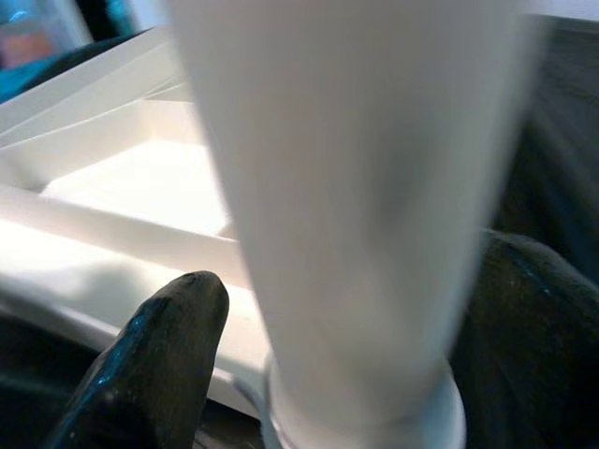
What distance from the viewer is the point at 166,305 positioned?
75 mm

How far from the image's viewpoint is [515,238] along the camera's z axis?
86 millimetres

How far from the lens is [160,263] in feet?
0.624

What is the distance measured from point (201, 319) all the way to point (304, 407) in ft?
0.105

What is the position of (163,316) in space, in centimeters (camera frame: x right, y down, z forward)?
(-2.6, 1.8, 7.2)

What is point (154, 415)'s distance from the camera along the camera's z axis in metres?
0.062

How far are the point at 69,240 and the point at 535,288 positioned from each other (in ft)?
0.738

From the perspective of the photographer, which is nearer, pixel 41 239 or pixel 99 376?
pixel 99 376

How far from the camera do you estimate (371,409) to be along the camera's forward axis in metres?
0.081

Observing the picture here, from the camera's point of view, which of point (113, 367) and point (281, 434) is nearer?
point (113, 367)

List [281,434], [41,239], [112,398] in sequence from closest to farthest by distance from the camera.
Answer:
[112,398] < [281,434] < [41,239]

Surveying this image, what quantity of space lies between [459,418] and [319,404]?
0.034 m

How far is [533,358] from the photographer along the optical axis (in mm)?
70

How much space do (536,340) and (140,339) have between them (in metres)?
0.072

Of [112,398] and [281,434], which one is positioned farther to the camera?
[281,434]

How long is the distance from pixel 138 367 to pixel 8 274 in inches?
7.25

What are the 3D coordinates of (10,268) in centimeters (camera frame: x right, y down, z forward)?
(-15.4, 2.6, 20.0)

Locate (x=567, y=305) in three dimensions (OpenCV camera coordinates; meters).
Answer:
(0.047, 0.015, 0.066)

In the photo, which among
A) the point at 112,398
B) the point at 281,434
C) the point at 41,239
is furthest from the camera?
the point at 41,239

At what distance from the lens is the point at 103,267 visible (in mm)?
200

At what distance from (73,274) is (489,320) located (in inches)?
7.80

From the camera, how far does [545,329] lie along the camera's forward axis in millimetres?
69

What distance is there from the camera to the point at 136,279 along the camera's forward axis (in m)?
0.190
